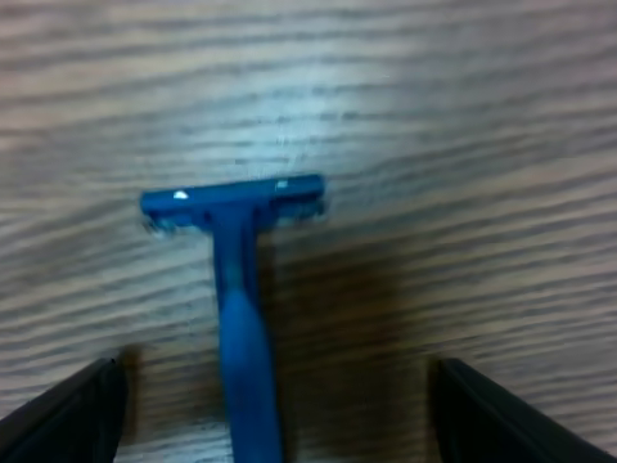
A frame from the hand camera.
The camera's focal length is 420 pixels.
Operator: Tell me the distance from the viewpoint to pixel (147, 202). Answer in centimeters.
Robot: Approximately 9.7 cm.
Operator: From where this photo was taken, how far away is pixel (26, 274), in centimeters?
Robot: Approximately 9.9 cm.
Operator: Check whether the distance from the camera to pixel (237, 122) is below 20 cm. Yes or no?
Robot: Yes.
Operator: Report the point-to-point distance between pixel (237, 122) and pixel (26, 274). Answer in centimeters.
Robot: Approximately 6.5 cm.
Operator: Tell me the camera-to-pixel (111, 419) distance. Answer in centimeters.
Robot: Approximately 8.6 cm.
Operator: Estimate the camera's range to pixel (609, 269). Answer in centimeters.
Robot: Approximately 10.5 cm.
